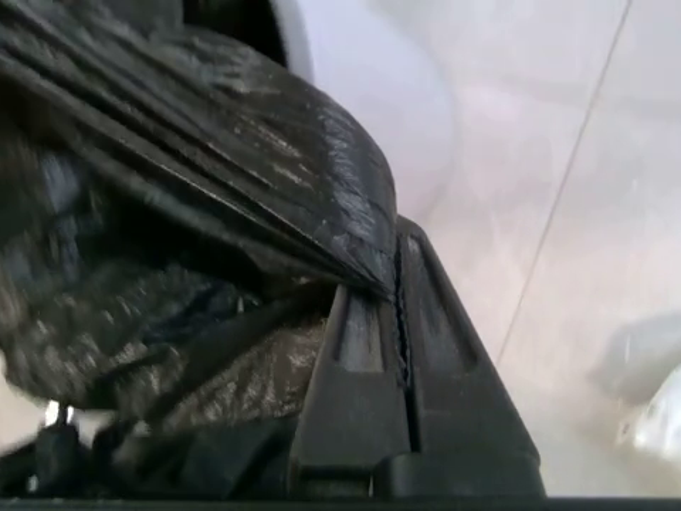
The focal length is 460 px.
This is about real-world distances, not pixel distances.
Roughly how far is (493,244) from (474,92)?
143 millimetres

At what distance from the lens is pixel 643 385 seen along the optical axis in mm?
401

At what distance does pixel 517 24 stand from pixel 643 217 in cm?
19.9

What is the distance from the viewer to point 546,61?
386 mm

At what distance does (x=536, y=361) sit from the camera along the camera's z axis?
1.451 feet

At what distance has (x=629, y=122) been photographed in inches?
14.92

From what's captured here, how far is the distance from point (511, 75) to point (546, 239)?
15.1 centimetres

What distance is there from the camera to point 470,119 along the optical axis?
0.417m

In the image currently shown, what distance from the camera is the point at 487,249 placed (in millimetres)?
446

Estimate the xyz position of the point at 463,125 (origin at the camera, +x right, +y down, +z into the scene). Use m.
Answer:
(0.114, -0.120, 0.419)

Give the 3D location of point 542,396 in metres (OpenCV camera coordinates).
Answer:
(0.200, 0.139, 0.443)

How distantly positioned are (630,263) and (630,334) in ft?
0.212

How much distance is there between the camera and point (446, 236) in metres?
0.455

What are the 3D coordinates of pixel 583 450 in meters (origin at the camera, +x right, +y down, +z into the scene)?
(0.235, 0.189, 0.431)

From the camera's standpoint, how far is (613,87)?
0.378m

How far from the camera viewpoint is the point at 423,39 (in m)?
0.411

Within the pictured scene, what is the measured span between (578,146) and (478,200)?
0.319 feet

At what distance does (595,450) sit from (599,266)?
0.587ft
